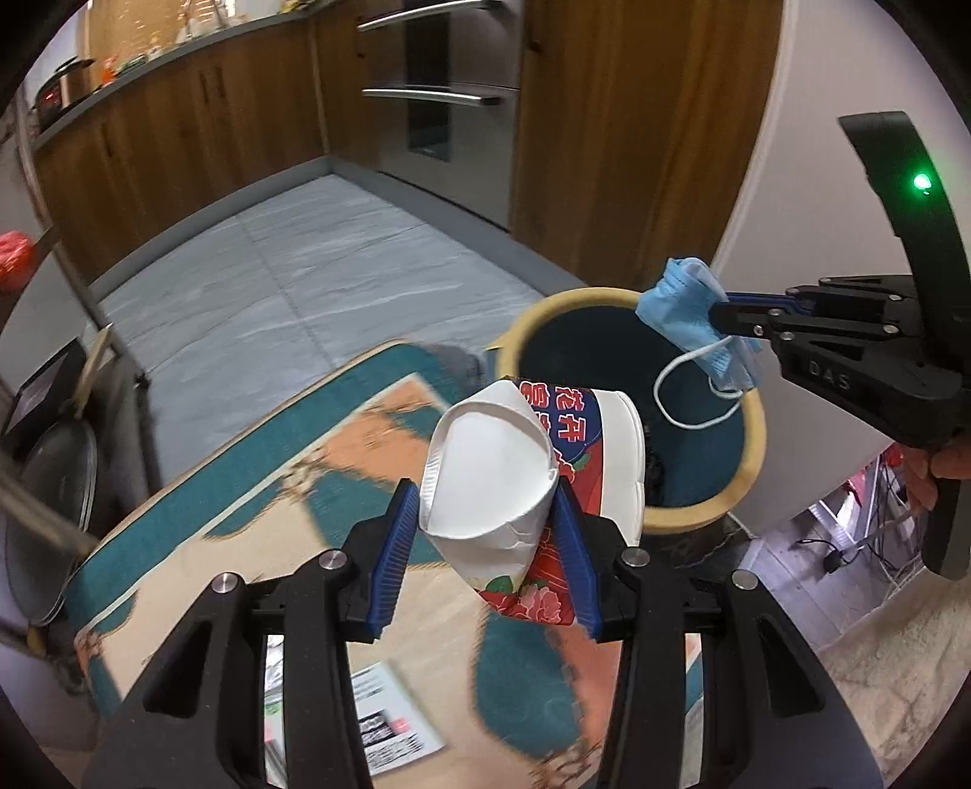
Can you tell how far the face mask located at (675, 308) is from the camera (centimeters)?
18.3 centimeters
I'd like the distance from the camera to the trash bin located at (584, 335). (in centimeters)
39.7 centimeters
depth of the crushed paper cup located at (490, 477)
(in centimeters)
11.1 centimeters
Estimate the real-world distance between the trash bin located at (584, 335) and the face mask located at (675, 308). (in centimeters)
21.5 centimeters
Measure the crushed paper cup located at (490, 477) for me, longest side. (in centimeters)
6.8 centimeters
